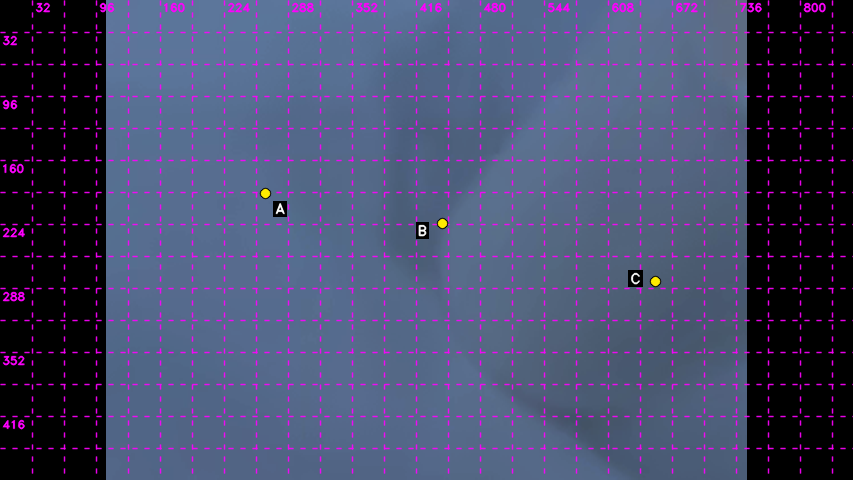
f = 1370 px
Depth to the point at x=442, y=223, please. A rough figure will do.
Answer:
27 centimeters.
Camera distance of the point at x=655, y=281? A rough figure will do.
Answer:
21 centimeters.
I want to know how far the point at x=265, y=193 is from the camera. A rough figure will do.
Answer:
25 centimeters.
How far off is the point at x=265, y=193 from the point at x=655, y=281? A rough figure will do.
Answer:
7 centimeters.
